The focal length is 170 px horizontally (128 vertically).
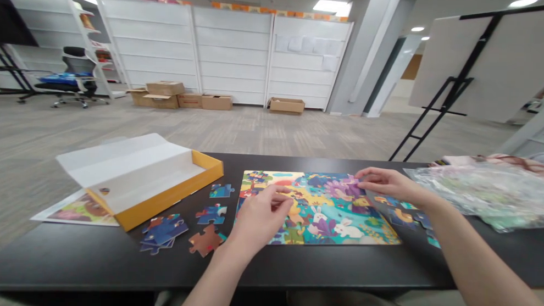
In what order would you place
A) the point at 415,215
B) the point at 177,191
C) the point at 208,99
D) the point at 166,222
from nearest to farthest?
the point at 166,222 < the point at 177,191 < the point at 415,215 < the point at 208,99

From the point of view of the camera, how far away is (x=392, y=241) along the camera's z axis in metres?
0.338

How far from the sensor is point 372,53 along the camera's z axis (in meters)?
2.233

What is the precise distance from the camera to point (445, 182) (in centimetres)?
49.1

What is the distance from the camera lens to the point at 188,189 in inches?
15.26

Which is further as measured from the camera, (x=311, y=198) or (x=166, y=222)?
(x=311, y=198)

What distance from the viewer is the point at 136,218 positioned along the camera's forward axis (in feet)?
1.039

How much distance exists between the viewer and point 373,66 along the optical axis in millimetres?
2442

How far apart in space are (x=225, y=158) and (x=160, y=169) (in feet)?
3.723

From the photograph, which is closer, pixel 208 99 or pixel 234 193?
pixel 234 193

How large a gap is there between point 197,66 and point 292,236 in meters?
3.111

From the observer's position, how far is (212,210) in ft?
1.208

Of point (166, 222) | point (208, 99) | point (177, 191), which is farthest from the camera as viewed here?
point (208, 99)

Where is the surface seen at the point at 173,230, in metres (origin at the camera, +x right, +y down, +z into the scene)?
(-0.169, 0.175, 0.317)

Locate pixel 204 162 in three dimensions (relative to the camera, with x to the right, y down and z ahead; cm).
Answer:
(-17.9, 3.3, 46.1)

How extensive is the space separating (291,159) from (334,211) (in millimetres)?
1324

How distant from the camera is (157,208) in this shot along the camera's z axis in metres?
0.341

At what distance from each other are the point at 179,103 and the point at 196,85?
0.503 metres

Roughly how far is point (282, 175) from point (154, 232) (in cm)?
30.3

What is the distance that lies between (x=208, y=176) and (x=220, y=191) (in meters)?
0.052

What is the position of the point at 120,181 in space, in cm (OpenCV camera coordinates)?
(-32.4, 7.9, 37.4)

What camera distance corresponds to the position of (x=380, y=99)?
2.950 m
